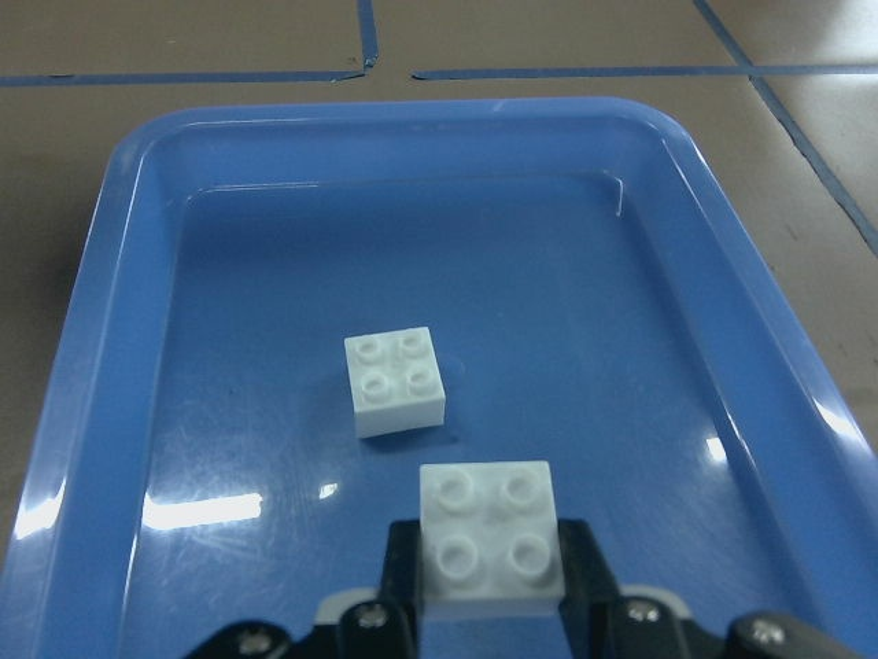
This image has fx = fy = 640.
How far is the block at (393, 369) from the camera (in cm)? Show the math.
Actual size ~ 3.6 cm
Edges: (388, 333), (403, 431)
Apparent size = sqrt((403 - 388)**2 + (431 - 333)**2) = 99 px
Distance = focal length * actual size / apparent size = 640 * 3.6 / 99 = 23.3 cm
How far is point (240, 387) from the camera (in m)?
0.242
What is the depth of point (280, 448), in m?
0.227
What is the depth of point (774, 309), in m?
0.241
